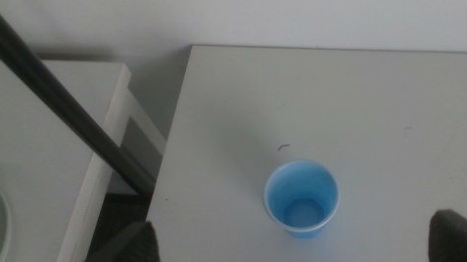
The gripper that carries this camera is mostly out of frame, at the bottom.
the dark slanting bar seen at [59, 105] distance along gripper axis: 24.7 cm
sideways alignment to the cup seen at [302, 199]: right 1.7 cm
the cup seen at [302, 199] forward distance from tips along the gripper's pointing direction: 33.5 cm
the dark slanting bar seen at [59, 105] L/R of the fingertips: left
